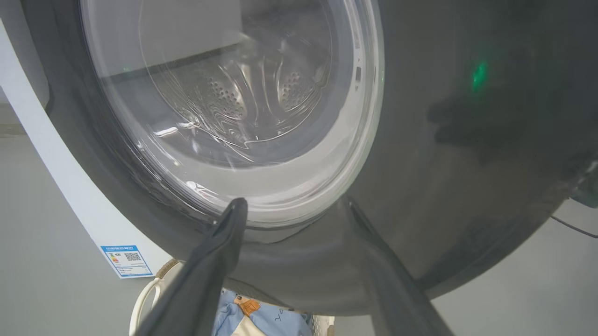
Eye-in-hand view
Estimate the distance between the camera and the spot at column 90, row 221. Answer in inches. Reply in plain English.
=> Around 15.0 inches.
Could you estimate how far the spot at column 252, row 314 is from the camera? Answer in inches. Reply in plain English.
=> 15.0 inches or so.
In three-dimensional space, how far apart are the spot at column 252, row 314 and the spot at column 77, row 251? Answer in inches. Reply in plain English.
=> 19.2 inches or so.
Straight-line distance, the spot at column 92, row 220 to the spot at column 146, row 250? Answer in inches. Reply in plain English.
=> Approximately 4.2 inches.
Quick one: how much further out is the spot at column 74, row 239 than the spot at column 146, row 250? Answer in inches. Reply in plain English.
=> It's 5.1 inches farther away.
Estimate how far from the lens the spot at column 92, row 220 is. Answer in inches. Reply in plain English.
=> Depth: 15.0 inches.
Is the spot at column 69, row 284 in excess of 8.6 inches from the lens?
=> Yes
